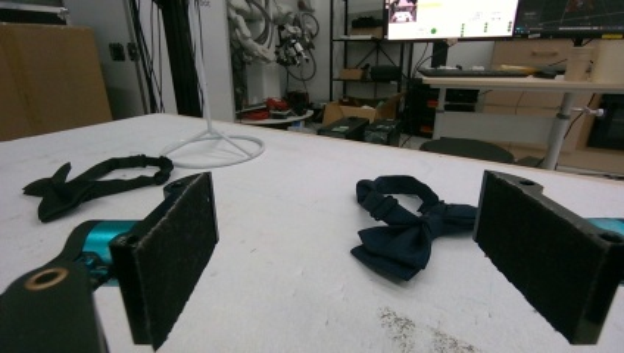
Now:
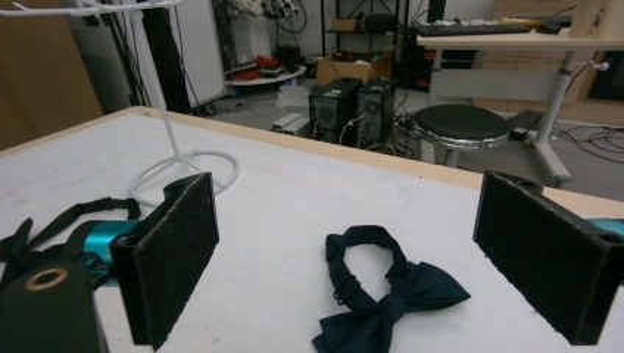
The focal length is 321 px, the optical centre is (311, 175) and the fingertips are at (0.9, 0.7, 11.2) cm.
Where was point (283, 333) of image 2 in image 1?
[320, 247]
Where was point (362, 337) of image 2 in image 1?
[403, 242]
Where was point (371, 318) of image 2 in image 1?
[410, 228]
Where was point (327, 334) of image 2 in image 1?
[366, 241]
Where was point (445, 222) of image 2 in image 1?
[469, 182]
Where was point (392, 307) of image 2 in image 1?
[430, 221]
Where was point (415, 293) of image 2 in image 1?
[450, 215]
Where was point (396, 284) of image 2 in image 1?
[432, 209]
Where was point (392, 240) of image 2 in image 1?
[422, 184]
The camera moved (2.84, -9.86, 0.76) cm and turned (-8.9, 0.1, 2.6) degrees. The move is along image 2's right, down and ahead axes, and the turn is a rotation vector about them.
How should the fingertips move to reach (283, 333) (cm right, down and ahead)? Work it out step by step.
Match in image 1: (320, 247)
Lens distortion: small
With the camera's turn undone = (320, 247) rotated by (8.9, -0.1, -2.6) degrees = (321, 196)
Parallax in y = 196 - 333 = -137 px
Pixels from centre = 196 - 175 = 21 px
Depth = (focal length * move down - pixels from centre * move ahead) / parallax = (321 * (-9.86) - 21 * 0.76) / (-137) = (-3165.06 - 15.96) / (-137) = -3181.02 / (-137) = 23.2 cm
Right of the camera = (x - centre x) * depth / focal length = (283 - 311) * 23.2 / 321 = -2.0 cm
Down from the camera = (y - centre y) * depth / focal length = (333 - 175) * 23.2 / 321 = 11.4 cm
From the fingertips = (right, down, depth) - fingertips = (-2.0, 11.4, 23.2) - (0.9, 0.7, 11.2) = (-2.9, 10.7, 12.0) cm
Between the fingers? no
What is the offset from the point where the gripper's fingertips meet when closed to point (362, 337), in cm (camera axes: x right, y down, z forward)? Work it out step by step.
Match in image 1: (403, 242)
Lens distortion: small
With the camera's turn undone = (403, 242) rotated by (8.9, -0.1, -2.6) degrees = (402, 187)
Parallax in y = 187 - 337 = -150 px
Pixels from centre = 187 - 175 = 12 px
Depth = (focal length * move down - pixels from centre * move ahead) / parallax = (321 * (-9.86) - 12 * 0.76) / (-150) = (-3165.06 - 9.12) / (-150) = -3174.18 / (-150) = 21.2 cm
Right of the camera = (x - centre x) * depth / focal length = (362 - 311) * 21.2 / 321 = 3.4 cm
Down from the camera = (y - centre y) * depth / focal length = (337 - 175) * 21.2 / 321 = 10.7 cm
From the fingertips = (right, down, depth) - fingertips = (3.4, 10.7, 21.2) - (0.9, 0.7, 11.2) = (2.5, 10.0, 10.0) cm
Between the fingers? no
